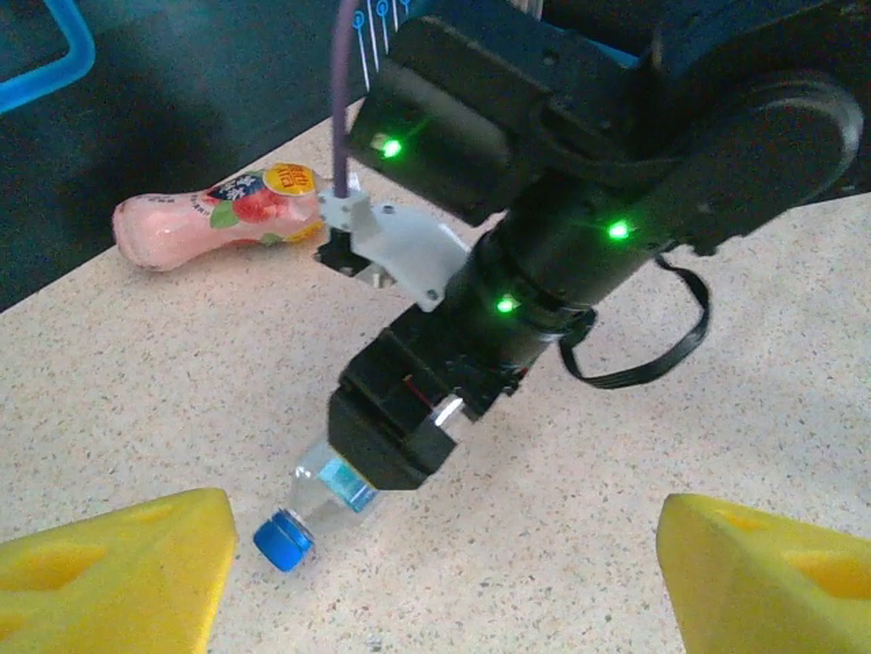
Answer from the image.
Operator: If the gripper traveled in a straight line from the camera to each object, which trip would be shorter, the plastic bottle at (267,207) or the blue cap at (282,538)?
(A) the blue cap (B) the plastic bottle
Robot: A
Operator: Is a right pan the correct fix for the blue cap at (282,538) being off-centre?
(A) no (B) yes
Robot: A
